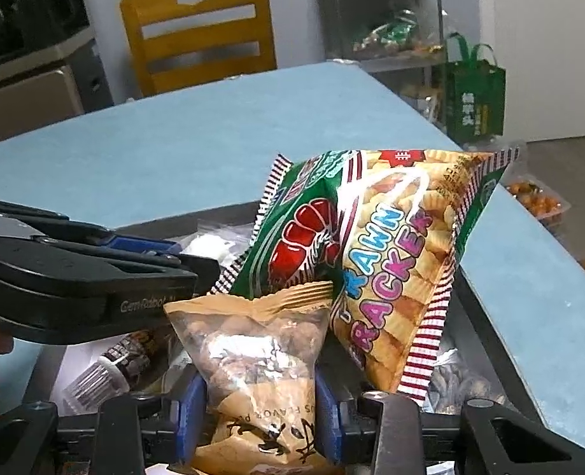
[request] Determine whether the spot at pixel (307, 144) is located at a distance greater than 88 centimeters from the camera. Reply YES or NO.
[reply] NO
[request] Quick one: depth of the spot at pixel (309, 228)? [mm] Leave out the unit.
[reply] 183
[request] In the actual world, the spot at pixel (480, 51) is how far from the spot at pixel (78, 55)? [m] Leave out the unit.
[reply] 1.247
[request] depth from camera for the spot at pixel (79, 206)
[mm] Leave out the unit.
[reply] 405
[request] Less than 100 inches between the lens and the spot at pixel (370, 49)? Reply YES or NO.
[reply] YES
